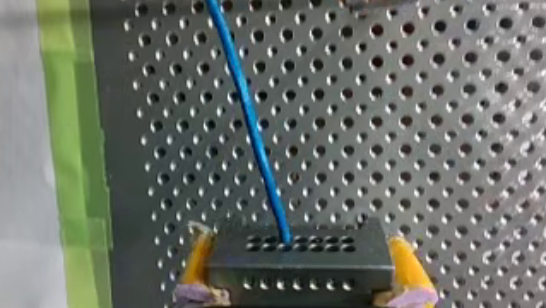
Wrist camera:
pixel column 433, row 245 z distance from camera (meters) = 0.37
lens-to-pixel column 62, row 96 distance (meters) = 0.39
greater camera distance (the perforated metal table located at column 485, row 168, pixel column 136, row 250) = pixel column 136, row 250
depth to pixel column 183, row 43 (meters) = 0.36
depth reading for pixel column 430, row 271 (meters) = 0.38
range pixel column 62, row 84 to the perforated metal table located at column 485, row 168 (meters) = 0.31
pixel column 136, row 250 to pixel column 178, row 180 straight line (meters) = 0.07
3D dist pixel column 183, row 43 to pixel column 62, row 96 (meters) = 0.10
